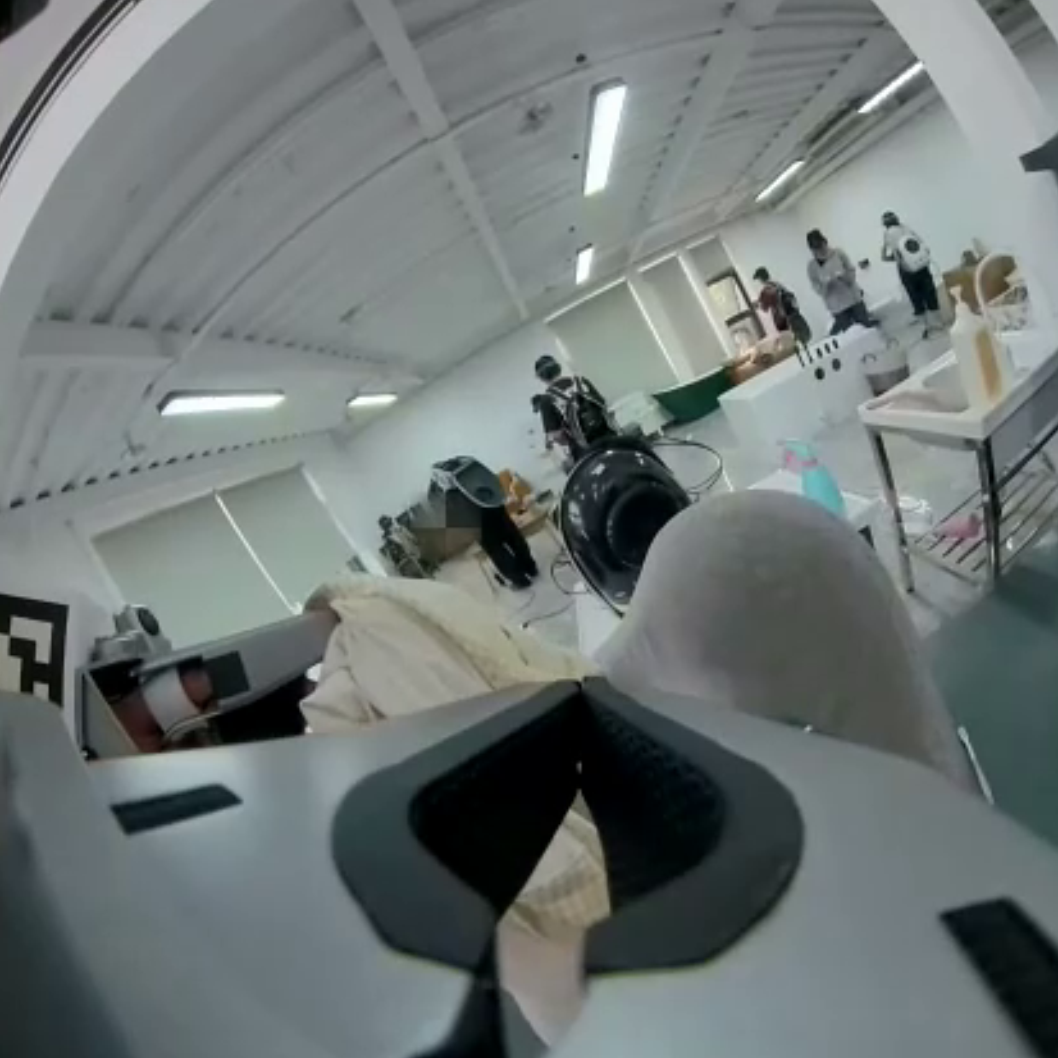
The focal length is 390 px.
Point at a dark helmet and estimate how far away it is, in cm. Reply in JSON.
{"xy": [623, 493], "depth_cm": 76.7}
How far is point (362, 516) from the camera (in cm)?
531.9
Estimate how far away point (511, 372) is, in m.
5.05
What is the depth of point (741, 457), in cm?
351.9
